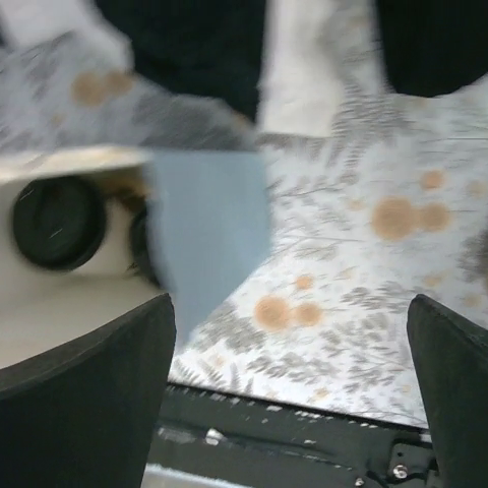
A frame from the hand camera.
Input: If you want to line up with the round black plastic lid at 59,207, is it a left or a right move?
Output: Left
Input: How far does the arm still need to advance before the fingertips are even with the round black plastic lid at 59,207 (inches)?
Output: Roughly 7.0 inches
